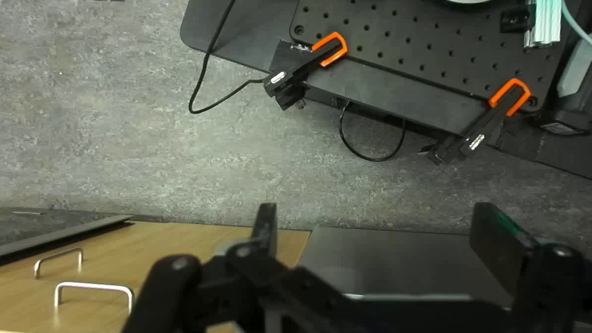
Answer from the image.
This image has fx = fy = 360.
- How long would a straight line from the floor seen at (109, 120) to point (360, 135) be?
- 875 mm
- For the floor seen at (109, 120) and point (100, 243), whose distance to the camera is larger?
- the floor seen at (109, 120)
- Can you tell me whether point (176, 198) or point (128, 233) is closer to the camera?
- point (128, 233)
- Point (25, 104) — depth?
- 1335 mm
- Find the distance between point (454, 172) and the camera.
- 1129 mm
